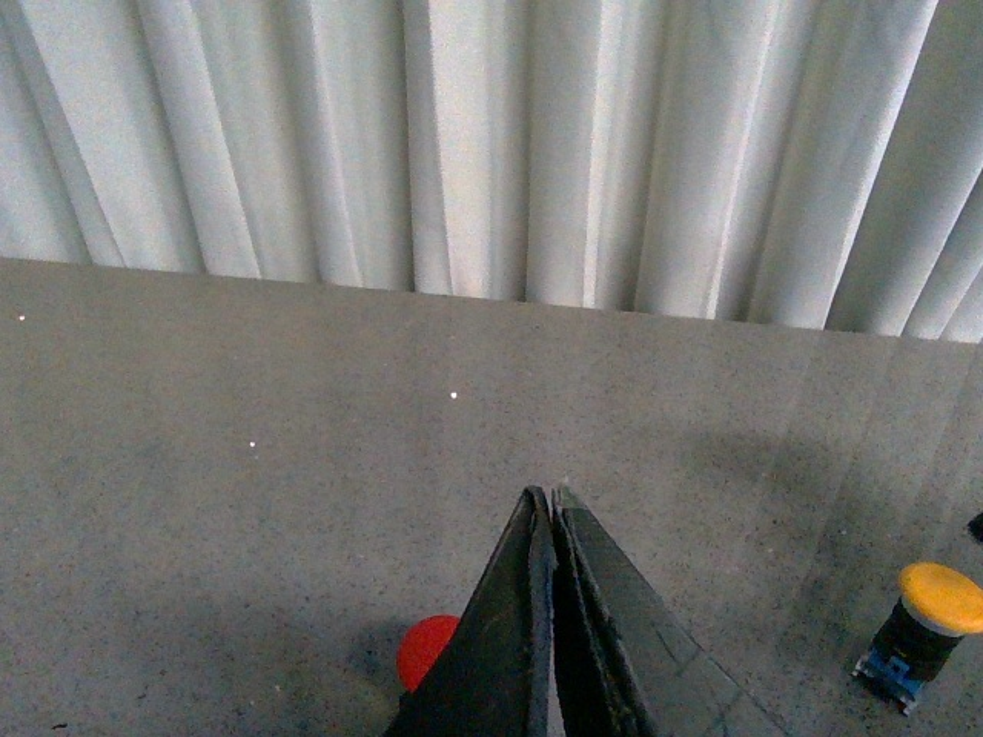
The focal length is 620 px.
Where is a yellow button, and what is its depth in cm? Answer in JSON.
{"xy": [919, 637], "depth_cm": 29.1}
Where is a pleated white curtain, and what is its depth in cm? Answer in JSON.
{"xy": [460, 138], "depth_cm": 62.3}
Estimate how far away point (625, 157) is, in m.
0.636
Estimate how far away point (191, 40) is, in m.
0.602
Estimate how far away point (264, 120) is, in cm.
66.3
